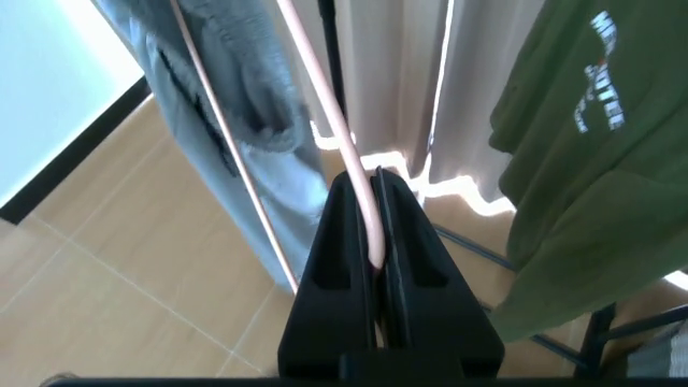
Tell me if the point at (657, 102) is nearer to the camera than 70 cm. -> yes
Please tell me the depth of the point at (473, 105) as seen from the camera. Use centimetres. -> 83.5
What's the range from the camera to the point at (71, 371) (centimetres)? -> 110.5
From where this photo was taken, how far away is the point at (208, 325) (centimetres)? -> 109.9
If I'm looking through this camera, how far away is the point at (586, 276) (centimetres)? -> 35.7
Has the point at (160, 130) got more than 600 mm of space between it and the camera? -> yes
